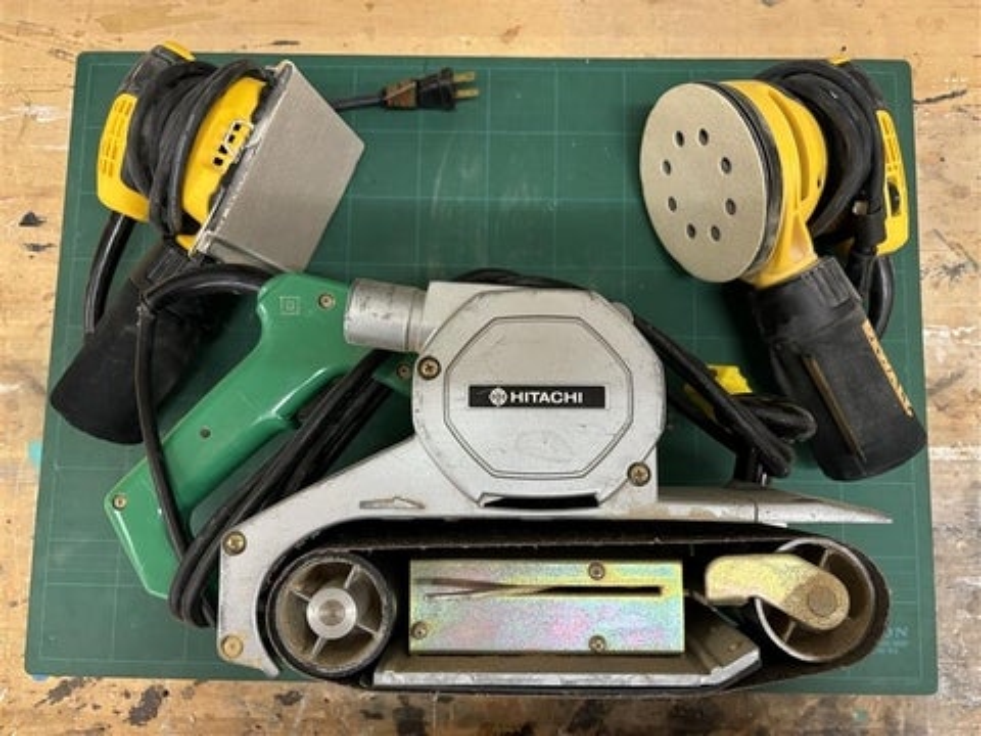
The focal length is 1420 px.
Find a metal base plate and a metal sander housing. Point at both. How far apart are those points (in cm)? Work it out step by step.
Metal base plate: pixel (585, 671), depth ~ 75.4 cm
Metal sander housing: pixel (536, 528), depth ~ 79.1 cm
Difference across the image ~ 7.6 cm
Depth difference = 79.1 - 75.4 = 3.7 cm
Straight-line distance = sqrt(difference across the image**2 + depth difference**2) = sqrt(7.6**2 + 3.7**2) = 8.5 cm
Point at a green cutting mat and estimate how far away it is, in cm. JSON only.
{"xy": [450, 225], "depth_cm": 101.6}
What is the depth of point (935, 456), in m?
0.997
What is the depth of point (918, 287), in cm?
101.1
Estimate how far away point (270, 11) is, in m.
1.048
